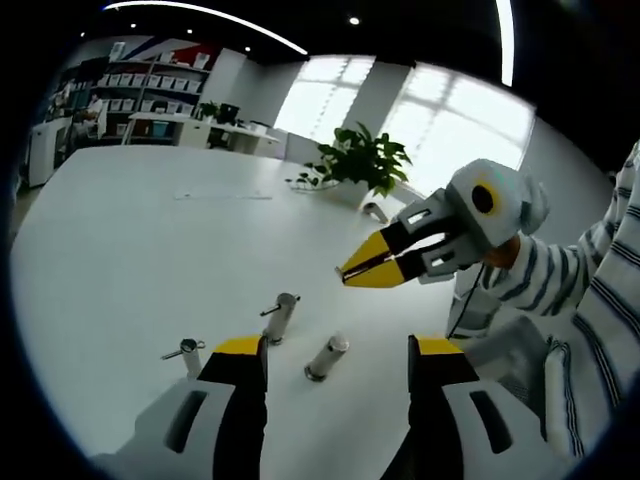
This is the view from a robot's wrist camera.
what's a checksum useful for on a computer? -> it helps you check whether data got changed or corrupted.
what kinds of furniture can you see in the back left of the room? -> shelves and desks
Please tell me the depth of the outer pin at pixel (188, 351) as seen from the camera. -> Around 10.5 cm.
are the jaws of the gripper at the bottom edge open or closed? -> open
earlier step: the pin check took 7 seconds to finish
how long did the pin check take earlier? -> 7 seconds
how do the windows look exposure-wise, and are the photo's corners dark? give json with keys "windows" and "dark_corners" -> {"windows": "overexposed", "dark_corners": true}
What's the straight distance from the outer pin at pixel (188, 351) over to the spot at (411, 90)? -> It's about 305.5 cm.
